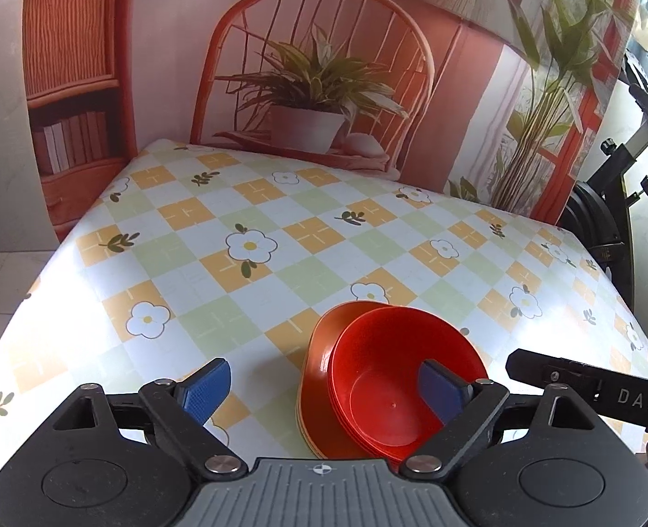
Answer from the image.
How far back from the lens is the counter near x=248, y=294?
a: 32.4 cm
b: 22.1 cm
a

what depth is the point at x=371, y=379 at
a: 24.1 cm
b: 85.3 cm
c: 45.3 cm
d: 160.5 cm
a

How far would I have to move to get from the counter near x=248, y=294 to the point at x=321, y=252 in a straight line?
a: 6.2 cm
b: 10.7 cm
b

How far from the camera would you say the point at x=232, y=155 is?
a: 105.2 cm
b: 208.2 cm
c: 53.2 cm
c

